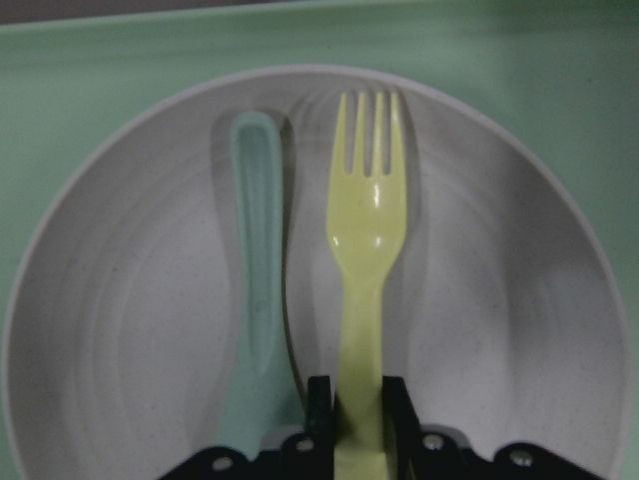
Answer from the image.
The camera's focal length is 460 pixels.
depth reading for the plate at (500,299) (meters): 0.172
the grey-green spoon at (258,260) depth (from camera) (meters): 0.173
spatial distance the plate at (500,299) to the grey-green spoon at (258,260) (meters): 0.091
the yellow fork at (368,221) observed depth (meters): 0.165
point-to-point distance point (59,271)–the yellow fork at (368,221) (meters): 0.111
